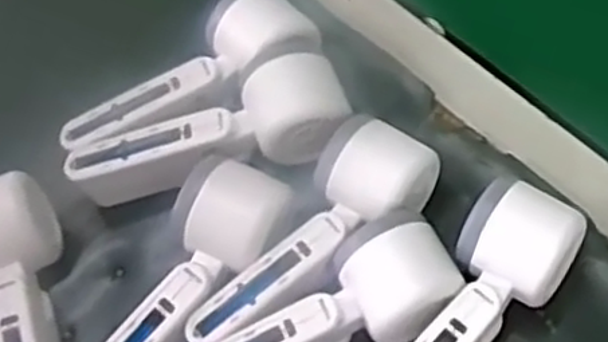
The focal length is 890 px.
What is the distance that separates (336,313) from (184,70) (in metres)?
0.191

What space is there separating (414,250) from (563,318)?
97 mm

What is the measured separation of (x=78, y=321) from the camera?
0.536 metres

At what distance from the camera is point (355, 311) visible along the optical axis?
1.570 ft

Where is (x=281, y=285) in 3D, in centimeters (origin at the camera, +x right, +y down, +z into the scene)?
(-1.1, 6.2, 48.7)

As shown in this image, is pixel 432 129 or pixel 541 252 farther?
pixel 432 129

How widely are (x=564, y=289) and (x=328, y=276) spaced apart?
0.135m

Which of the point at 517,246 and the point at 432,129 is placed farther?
the point at 432,129

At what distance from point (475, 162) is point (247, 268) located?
15.4cm

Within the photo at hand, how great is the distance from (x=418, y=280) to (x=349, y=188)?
74mm

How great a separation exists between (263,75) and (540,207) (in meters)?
0.187

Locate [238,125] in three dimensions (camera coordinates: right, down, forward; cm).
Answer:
(-3.8, -2.7, 54.0)

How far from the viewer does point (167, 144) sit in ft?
1.784

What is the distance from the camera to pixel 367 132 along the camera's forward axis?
1.685 ft

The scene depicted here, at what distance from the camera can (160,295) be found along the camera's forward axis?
49.1 cm

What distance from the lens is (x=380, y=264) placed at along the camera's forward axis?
0.481m

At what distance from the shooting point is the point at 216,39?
0.579 meters

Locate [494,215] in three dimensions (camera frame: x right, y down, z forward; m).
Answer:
(0.103, 0.024, 0.473)

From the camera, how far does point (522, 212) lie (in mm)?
468

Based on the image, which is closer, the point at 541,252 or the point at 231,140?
the point at 541,252

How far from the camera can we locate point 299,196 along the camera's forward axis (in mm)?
526
